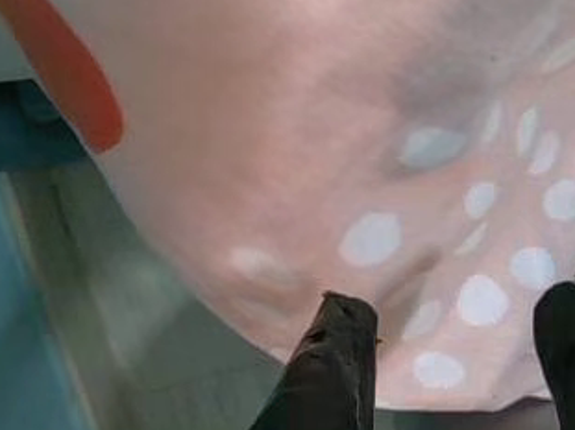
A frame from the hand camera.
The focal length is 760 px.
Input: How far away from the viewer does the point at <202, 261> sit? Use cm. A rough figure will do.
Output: 16
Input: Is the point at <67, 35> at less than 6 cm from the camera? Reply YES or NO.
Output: NO.
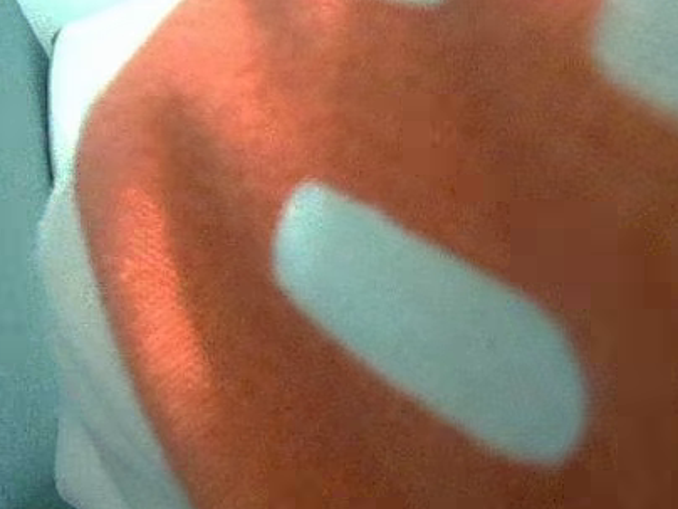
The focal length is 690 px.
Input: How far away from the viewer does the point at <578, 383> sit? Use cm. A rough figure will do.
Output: 8
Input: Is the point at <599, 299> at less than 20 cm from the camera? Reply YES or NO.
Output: YES.
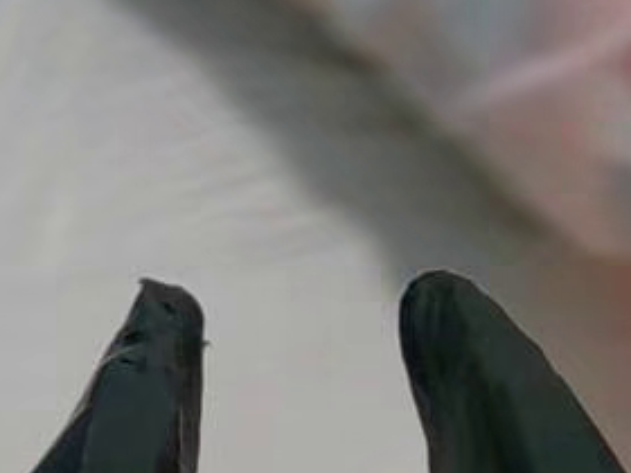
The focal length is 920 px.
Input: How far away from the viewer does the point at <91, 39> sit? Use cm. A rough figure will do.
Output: 50
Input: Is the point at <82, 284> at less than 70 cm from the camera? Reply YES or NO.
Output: YES.
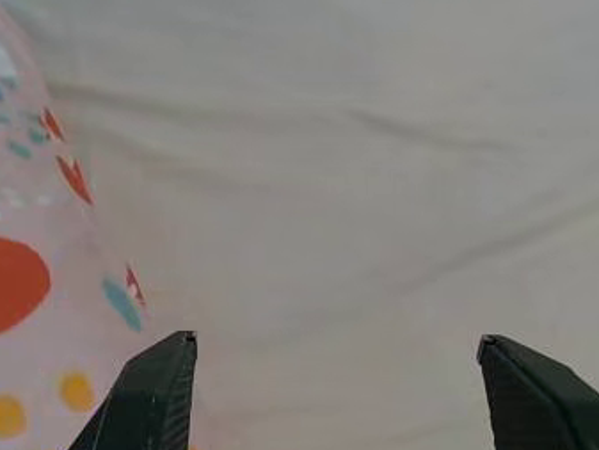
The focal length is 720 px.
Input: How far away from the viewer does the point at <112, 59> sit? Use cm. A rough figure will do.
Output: 64
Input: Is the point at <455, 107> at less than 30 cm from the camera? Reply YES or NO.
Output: NO.
